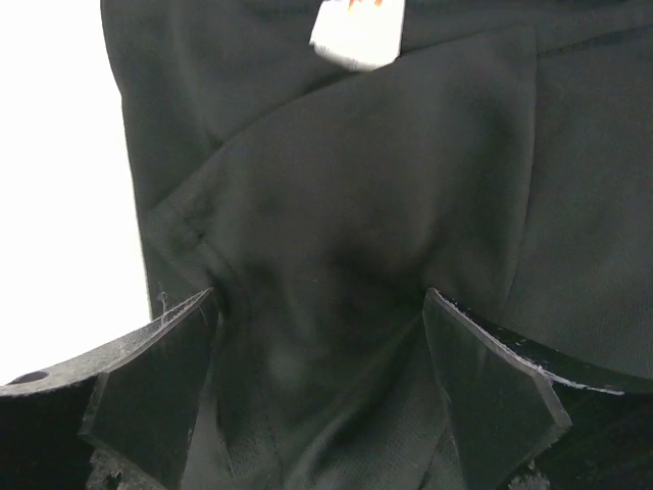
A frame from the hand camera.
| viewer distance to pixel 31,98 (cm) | 16 |
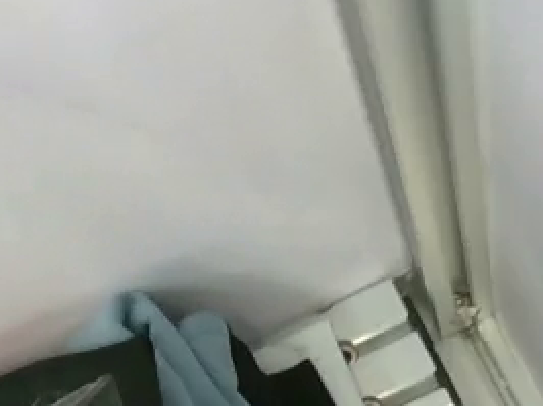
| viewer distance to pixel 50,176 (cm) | 25 |
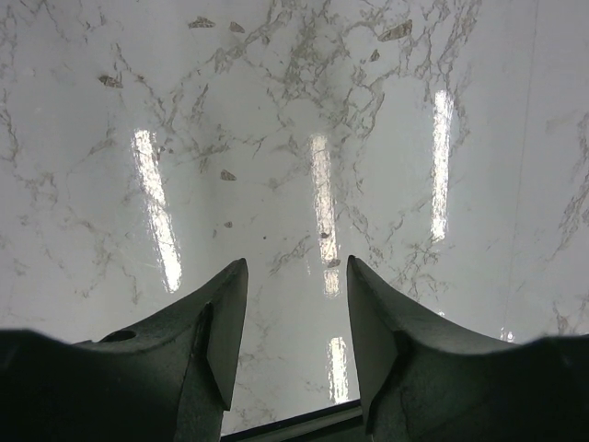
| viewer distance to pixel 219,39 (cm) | 22 |
